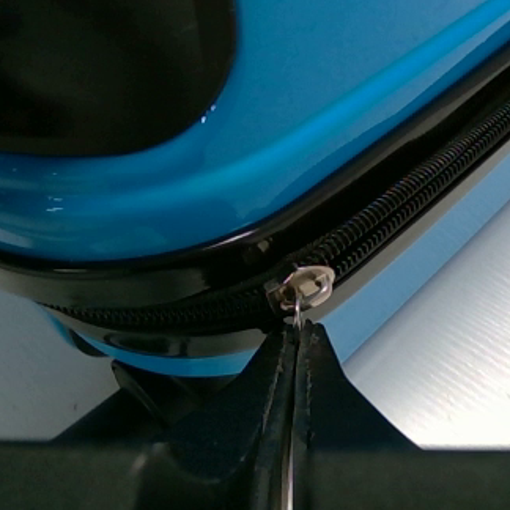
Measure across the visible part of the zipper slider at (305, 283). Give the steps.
Real size ≈ 1.4 cm
Endpoints: (279, 311), (322, 266)
Size in pixels = √((322 - 279)² + (311 - 266)²) = 62 px
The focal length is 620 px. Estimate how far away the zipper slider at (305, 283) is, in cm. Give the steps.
Depth = focal length × real size / size in pixels = 620 × 1.4 / 62 = 14.0 cm
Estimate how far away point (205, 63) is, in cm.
10.3
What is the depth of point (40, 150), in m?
0.106
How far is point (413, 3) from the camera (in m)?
0.135
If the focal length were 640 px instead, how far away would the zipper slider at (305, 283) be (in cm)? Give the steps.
Depth = focal length × real size / size in pixels = 640 × 1.4 / 62 = 14.5 cm
